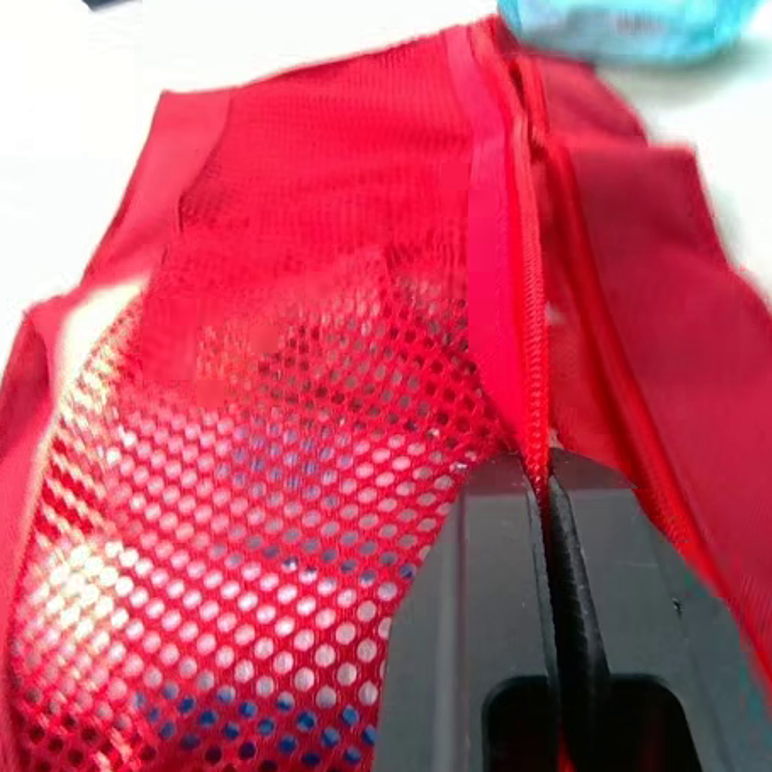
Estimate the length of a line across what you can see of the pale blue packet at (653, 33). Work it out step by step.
Physical size ≈ 7.8 cm
Endpoints: (513, 33), (742, 33)
Apparent size = 742 − 513 = 229 px
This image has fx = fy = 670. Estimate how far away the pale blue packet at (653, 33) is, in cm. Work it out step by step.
Depth = focal length × physical size / apparent size = 670 × 7.8 / 229 = 22.8 cm
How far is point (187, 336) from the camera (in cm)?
13.6
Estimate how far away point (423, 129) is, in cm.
19.2
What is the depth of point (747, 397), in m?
0.123
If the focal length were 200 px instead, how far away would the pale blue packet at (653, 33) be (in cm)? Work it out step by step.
Depth = focal length × physical size / apparent size = 200 × 7.8 / 229 = 6.8 cm
